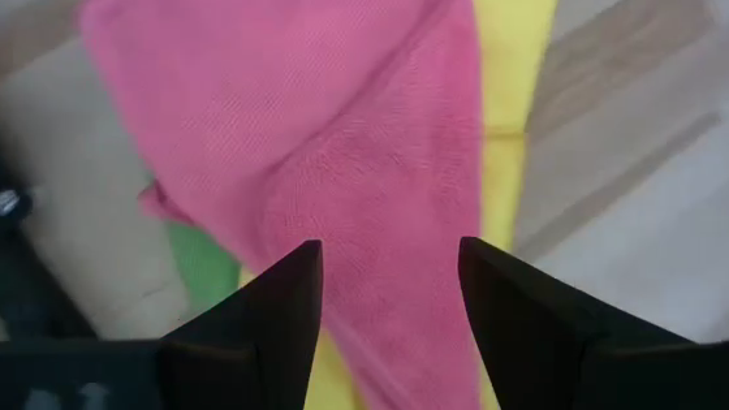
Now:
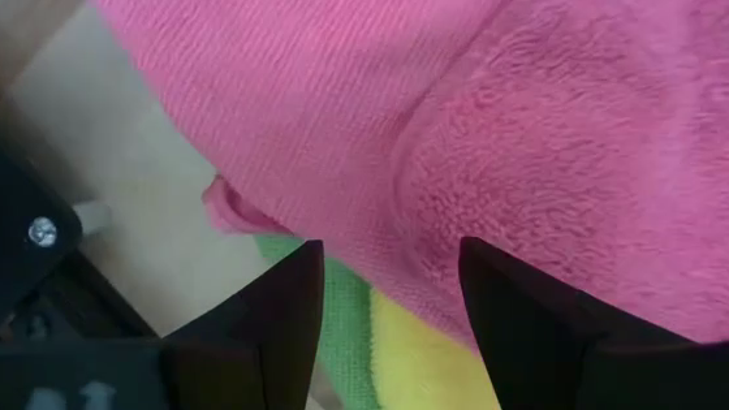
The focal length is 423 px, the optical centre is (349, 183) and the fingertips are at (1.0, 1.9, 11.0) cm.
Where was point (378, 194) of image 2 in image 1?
[253, 210]
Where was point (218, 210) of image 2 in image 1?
[151, 205]
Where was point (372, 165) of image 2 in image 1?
[251, 191]
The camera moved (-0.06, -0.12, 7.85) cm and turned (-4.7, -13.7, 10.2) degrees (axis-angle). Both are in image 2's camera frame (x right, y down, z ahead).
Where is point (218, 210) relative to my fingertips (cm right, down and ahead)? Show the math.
Match in image 1: (151, 205)
Lens distortion: small
Corrected for the turn = (151, 205) rotated by (4.7, 13.7, -10.2) degrees = (267, 193)
Disparity in x = 267 − 218 = 49 px
Pixels from centre = 267 − 349 = -82 px
Depth = (focal length × move right − pixels from centre × move ahead) / disparity = (423 × (-0.06) − (-82) × 7.85) / 49 = (-25.38 − (-643.7)) / 49 = 618.32 / 49 = 12.6 cm
Right of the camera = (x − centre x) × depth / focal length = (218 − 349) × 12.6 / 423 = -3.9 cm
Down from the camera = (y − centre y) × depth / focal length = (210 − 183) × 12.6 / 423 = 0.8 cm
From the fingertips = (right, down, depth) − fingertips = (-3.9, 0.8, 12.6) − (1.0, 1.9, 11.0) = (-4.9, -1.1, 1.6) cm
If I closed now, would that point be between the fingertips? no
